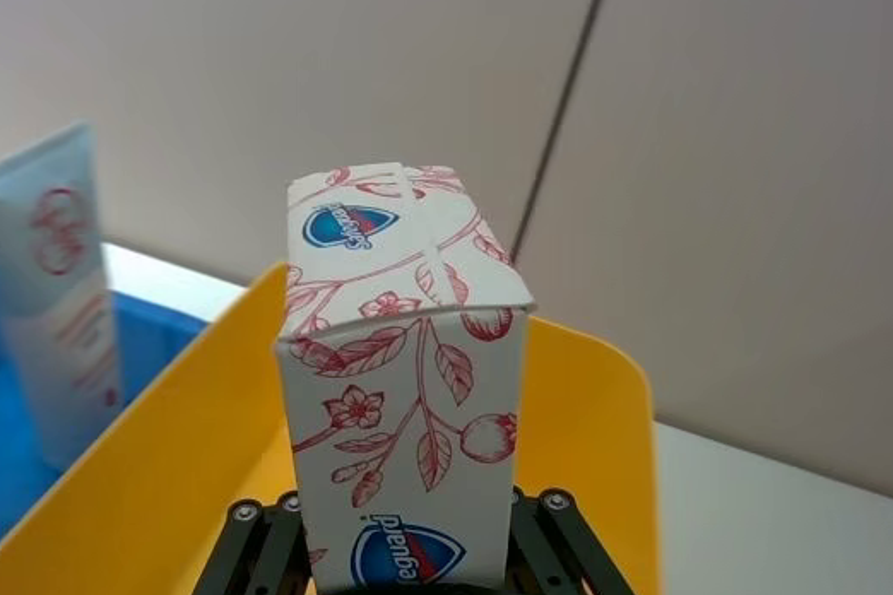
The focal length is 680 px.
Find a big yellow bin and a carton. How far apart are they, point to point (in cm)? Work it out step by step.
Big yellow bin: at (134, 527), depth: about 26.1 cm
Carton: at (397, 373), depth: about 9.9 cm
Gap in the image plane: about 11.5 cm
Depth gap = 26.1 - 9.9 = 16.2 cm
Distance = sqrt(gap in the image plane^2 + depth gap^2) = sqrt(11.5^2 + 16.2^2) = 19.9 cm
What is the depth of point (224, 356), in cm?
30.4
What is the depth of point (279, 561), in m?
0.139
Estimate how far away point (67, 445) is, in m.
0.339
